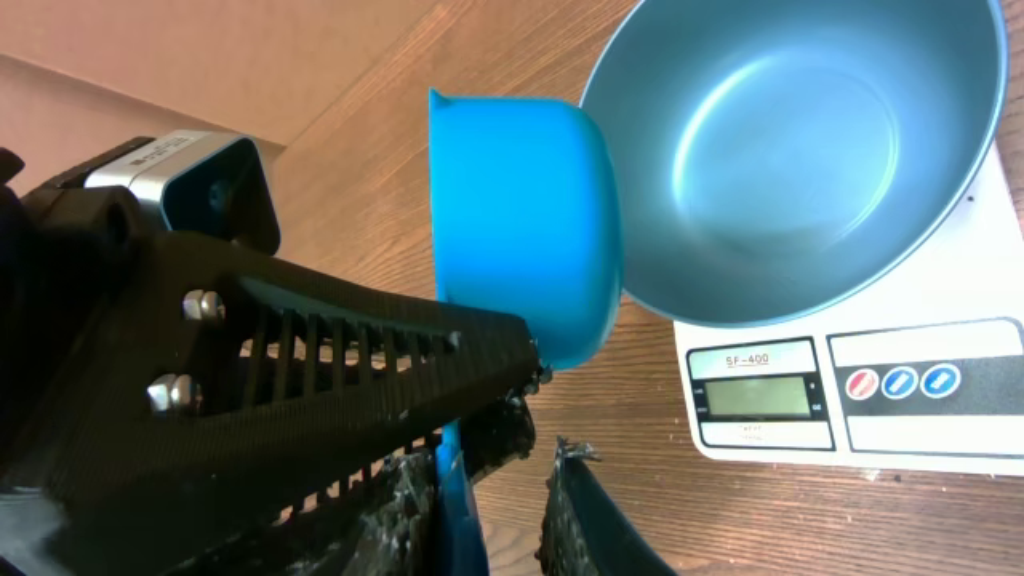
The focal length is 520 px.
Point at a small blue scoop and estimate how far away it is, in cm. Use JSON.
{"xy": [524, 200], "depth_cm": 12.9}
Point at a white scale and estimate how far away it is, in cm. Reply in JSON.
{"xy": [872, 384], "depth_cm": 23.8}
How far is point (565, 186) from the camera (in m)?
0.130
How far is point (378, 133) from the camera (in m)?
0.638
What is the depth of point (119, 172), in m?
0.130
